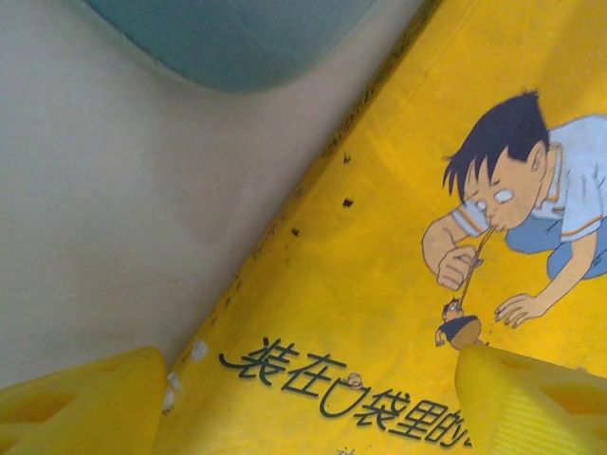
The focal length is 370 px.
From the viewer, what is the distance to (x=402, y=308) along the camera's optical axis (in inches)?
4.45

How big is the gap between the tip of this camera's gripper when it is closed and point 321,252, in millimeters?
29

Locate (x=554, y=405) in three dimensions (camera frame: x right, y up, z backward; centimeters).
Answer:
(4.2, -3.0, -6.2)

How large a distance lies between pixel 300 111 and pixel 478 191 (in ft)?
0.19

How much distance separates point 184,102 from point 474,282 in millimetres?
99

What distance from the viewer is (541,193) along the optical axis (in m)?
0.12

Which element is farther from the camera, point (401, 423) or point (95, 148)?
point (401, 423)

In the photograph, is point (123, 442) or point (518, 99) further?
point (518, 99)

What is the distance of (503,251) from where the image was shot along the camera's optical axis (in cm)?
11.7

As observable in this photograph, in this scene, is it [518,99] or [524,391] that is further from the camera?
[518,99]

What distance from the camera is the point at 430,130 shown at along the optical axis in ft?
0.33

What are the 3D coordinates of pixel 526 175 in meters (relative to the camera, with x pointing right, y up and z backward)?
(0.068, 0.016, -0.112)

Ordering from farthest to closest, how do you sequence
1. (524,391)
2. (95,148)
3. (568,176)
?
(568,176) > (95,148) > (524,391)

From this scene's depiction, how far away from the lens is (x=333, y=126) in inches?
4.03

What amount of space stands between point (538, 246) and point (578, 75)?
5.2 centimetres

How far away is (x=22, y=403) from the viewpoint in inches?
2.68

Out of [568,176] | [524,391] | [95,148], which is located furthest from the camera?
[568,176]

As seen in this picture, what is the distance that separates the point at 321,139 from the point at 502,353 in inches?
2.70

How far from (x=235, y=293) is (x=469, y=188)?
73mm

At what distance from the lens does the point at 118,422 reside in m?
0.07

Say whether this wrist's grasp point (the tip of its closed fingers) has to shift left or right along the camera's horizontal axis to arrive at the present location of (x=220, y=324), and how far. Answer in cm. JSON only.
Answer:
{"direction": "left", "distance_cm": 2.4}

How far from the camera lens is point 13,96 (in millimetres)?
81

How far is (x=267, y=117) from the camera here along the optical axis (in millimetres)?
97

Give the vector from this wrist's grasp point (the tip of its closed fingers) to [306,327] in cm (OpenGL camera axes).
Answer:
(-0.1, 0.6, -1.3)

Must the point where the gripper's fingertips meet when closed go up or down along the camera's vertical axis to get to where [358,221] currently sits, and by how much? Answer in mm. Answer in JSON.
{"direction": "up", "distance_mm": 36}

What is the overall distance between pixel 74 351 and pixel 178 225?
0.04 metres

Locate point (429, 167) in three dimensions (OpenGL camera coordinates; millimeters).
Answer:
(35, 16, -103)
